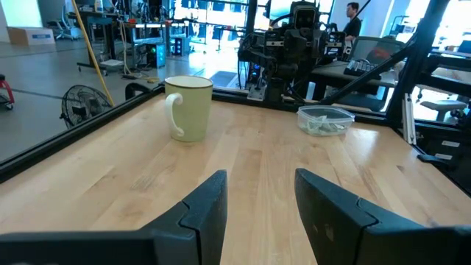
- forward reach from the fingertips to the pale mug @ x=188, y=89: 13.4in
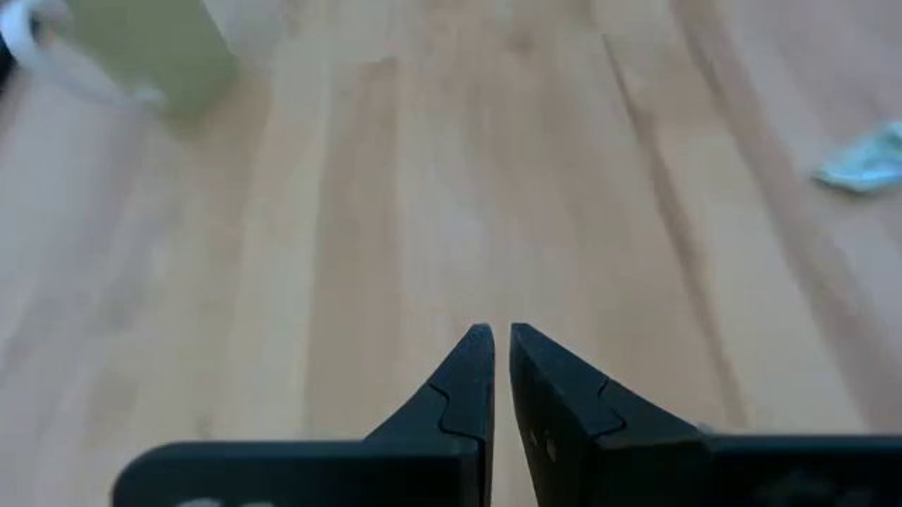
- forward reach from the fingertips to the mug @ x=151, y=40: 8.5in
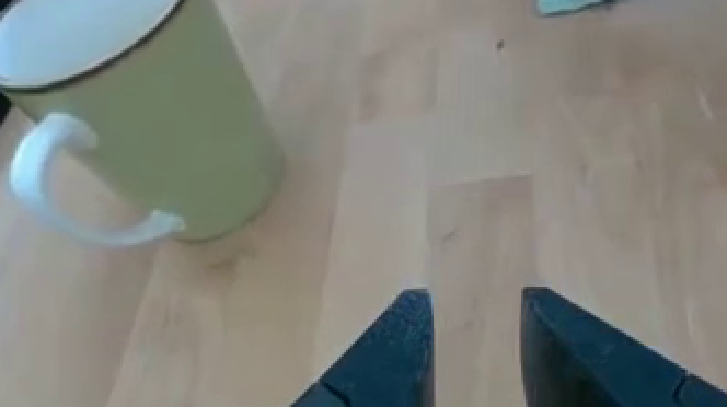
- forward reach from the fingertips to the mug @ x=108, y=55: 6.5in
